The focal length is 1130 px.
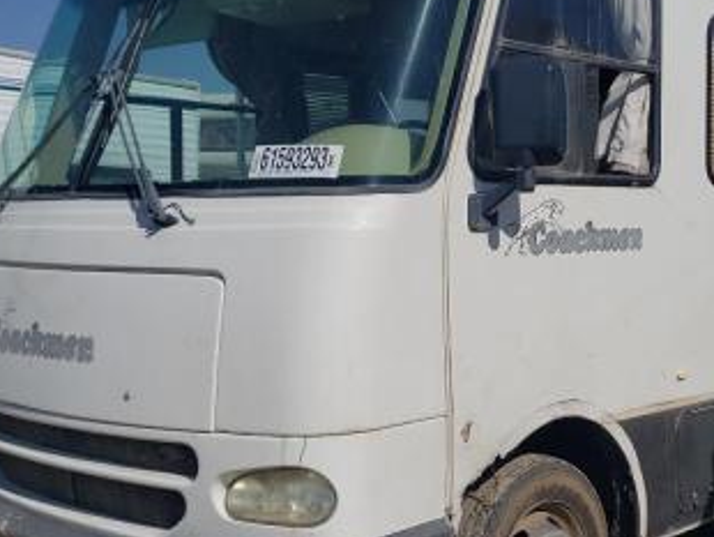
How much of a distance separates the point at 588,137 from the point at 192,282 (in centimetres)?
160

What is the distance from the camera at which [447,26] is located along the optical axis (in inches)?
148

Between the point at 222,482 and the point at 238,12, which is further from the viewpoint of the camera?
the point at 238,12

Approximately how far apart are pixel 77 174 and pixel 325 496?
1.73m

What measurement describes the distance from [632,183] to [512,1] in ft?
3.08

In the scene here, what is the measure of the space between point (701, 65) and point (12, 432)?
3.15 m

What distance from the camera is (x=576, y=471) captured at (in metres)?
4.29

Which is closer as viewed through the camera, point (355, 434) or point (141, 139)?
point (355, 434)

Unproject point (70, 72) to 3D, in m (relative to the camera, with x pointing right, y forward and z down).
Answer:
(-1.18, 4.86, -0.82)

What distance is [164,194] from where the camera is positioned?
4055 millimetres

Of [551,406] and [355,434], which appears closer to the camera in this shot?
[355,434]

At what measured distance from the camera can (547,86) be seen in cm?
362

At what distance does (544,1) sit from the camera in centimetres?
402

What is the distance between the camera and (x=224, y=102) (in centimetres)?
420

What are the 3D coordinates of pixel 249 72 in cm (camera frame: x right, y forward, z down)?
(-39, 419, -72)

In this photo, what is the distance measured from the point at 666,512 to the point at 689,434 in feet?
1.13

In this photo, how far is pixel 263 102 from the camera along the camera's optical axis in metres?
4.07

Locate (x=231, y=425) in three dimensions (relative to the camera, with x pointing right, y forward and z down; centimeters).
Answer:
(-38, 357, 48)

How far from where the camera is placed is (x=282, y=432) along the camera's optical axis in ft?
11.4

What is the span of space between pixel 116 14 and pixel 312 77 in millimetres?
1225

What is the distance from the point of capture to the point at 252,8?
14.0 ft
